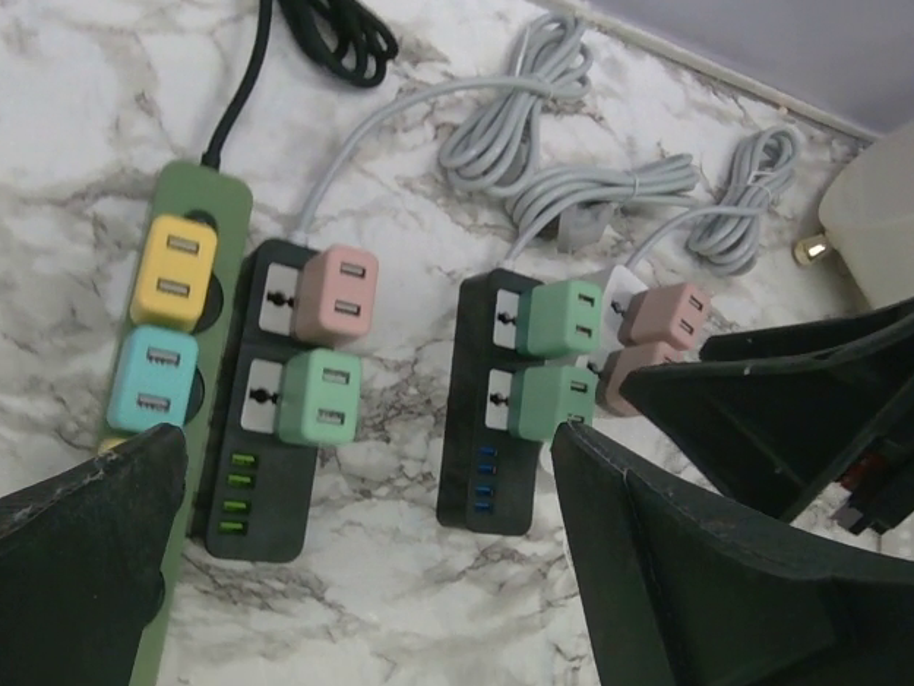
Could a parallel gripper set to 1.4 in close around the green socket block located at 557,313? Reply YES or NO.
NO
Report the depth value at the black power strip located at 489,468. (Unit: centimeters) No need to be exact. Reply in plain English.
Measured from the camera, the black power strip located at 489,468 is 37 cm away.
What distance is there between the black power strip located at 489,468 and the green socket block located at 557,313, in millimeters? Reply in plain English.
From the black power strip located at 489,468 to the green socket block located at 557,313 it is 97 mm.
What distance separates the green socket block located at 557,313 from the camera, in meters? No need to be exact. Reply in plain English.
The camera is separated from the green socket block located at 557,313 by 0.35 m.
